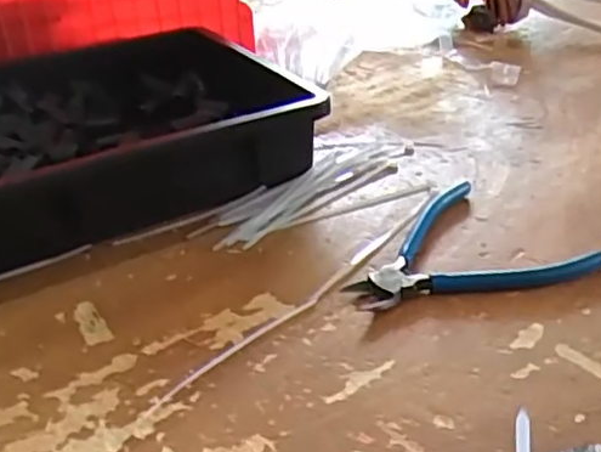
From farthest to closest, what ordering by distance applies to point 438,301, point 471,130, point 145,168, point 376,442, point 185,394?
1. point 471,130
2. point 145,168
3. point 438,301
4. point 185,394
5. point 376,442

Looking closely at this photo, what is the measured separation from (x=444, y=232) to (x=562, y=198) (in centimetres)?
9.0

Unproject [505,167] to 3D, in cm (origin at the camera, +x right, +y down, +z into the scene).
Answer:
(15.4, -4.4, 54.0)

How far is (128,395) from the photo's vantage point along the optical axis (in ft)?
1.192

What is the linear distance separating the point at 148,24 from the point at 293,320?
0.390 meters

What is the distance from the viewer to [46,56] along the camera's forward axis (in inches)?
25.16

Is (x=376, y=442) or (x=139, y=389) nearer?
(x=376, y=442)

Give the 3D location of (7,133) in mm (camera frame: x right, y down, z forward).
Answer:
(-225, -72, 570)

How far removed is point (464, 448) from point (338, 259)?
163mm

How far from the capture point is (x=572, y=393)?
1.115ft

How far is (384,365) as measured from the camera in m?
0.368

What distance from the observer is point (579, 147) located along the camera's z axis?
560 mm

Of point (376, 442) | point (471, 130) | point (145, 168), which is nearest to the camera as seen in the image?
point (376, 442)

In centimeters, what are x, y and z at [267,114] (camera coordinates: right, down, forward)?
(-2.2, -7.6, 49.7)

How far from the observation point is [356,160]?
0.556 m

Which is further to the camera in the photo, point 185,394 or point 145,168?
point 145,168

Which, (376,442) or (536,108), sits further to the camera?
(536,108)

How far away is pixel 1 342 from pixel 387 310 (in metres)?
0.212

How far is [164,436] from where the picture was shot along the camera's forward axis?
33.8 centimetres

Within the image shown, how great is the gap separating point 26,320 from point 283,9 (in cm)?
69.5

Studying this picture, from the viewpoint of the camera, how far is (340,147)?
22.77 inches

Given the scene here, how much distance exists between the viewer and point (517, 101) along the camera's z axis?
0.638 metres

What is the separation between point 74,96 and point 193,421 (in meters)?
0.375
